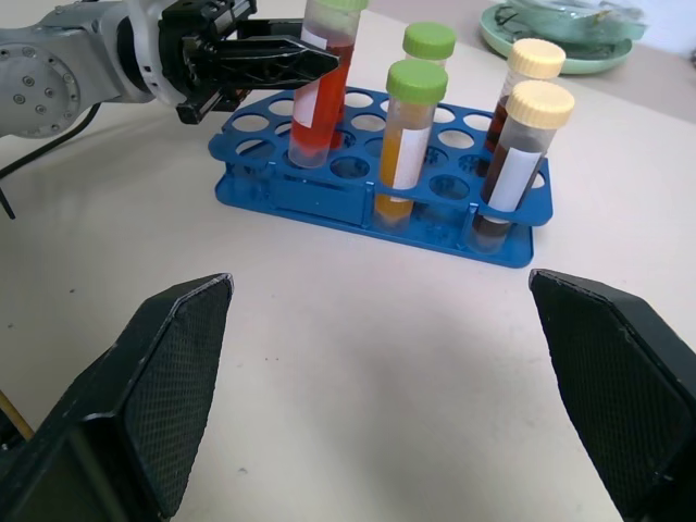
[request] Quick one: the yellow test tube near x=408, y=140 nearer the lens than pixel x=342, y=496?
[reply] no
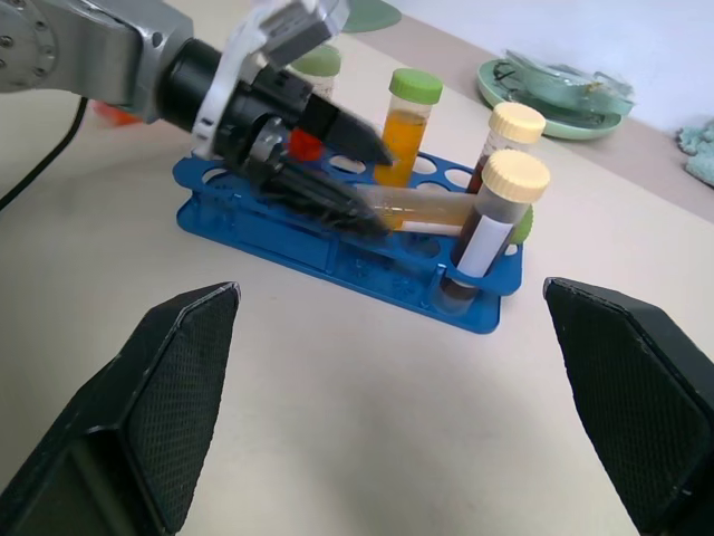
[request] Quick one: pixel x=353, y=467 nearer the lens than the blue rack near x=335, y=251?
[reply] yes
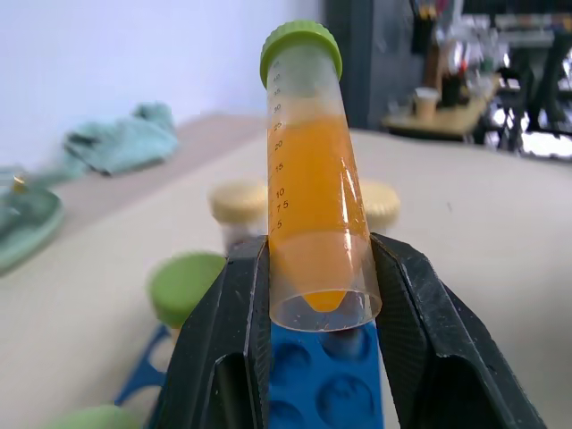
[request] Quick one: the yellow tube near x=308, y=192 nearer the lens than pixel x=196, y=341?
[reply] no
